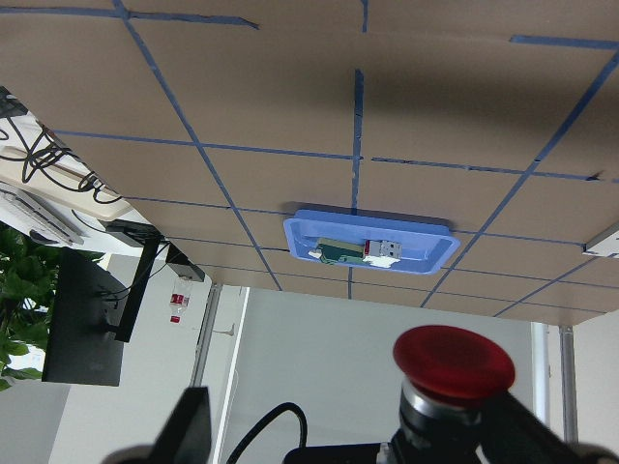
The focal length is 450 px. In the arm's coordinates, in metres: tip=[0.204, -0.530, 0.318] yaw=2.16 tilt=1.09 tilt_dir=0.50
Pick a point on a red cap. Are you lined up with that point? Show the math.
Red cap: at (450, 362)
Spot straight below the gripper: above the picture
Offset right in the picture ≈ 0.032 m
Offset up in the picture ≈ 0.019 m (measured parallel to the ground, though from here the point appears below the landing spot)
Picture right, in the arm's axes = (cos(yaw), sin(yaw)) = (cos(2.16), sin(2.16)) = (-0.556, 0.831)
Picture up, in the arm's axes = (-sin(yaw), cos(yaw)) = (-0.831, -0.556)
Move = offset right × picture right + offset up × picture up = 0.032 × (-0.556, 0.831) + 0.019 × (-0.831, -0.556) = (-0.034, 0.016) m
Goal = tip + move = (0.204, -0.530) + (-0.034, 0.016) = (0.170, -0.514) m
Distance to move = √((-0.034)² + 0.016²) = 0.038 m
Lined up (within 0.02 m)? 0.038 ≥ 0.02, so no
